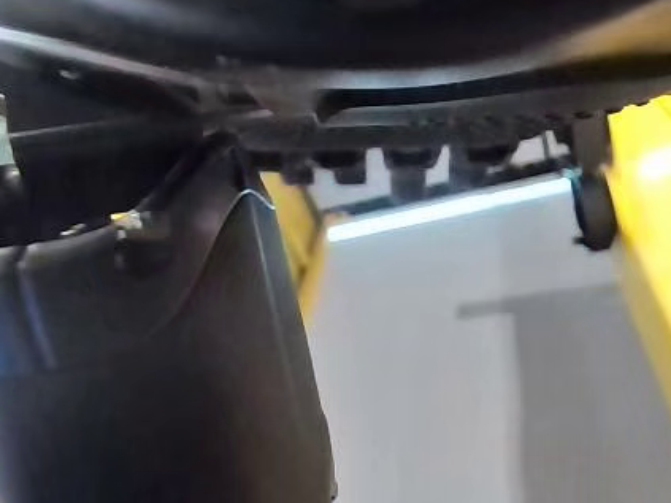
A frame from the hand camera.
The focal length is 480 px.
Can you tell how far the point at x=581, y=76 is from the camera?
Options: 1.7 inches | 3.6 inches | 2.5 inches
2.5 inches

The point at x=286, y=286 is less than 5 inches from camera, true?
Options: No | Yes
Yes

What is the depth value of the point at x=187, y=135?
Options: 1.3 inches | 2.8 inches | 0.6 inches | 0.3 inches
2.8 inches

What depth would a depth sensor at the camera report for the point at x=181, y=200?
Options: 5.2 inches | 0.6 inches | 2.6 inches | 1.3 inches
2.6 inches

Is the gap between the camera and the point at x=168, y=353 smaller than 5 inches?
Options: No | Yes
Yes

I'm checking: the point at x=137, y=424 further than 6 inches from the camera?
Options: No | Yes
No

